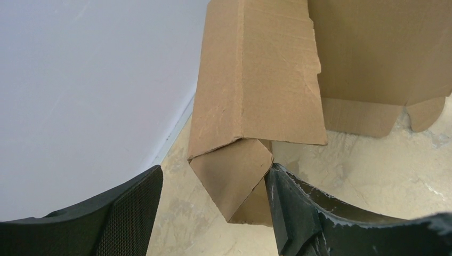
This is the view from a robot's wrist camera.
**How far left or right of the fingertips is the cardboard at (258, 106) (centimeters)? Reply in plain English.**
To be in line with the cardboard at (258, 106), the fingertips should slide 2.7 centimeters right.

